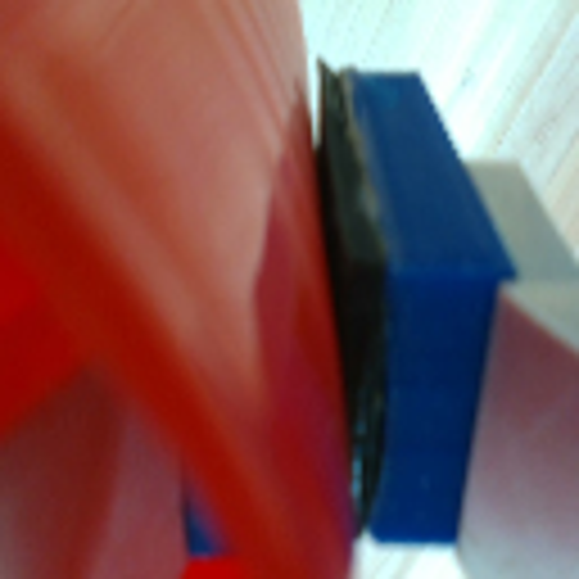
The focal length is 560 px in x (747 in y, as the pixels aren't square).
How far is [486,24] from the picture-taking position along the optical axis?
0.262 meters

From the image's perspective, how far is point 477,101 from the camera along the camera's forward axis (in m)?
0.276

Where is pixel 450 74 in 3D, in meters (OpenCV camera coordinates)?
(0.077, -0.077, 0.271)

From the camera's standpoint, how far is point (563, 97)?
0.907ft

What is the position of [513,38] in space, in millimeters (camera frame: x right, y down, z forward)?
(105, -88, 265)

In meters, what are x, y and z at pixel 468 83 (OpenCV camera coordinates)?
(0.086, -0.074, 0.273)

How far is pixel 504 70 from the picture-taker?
27.1 cm

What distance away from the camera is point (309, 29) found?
0.260m

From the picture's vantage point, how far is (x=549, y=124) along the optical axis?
28.2 centimetres

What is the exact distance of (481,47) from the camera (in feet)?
0.873

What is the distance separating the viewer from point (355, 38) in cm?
26.3

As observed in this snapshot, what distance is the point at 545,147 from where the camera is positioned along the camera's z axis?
286 millimetres
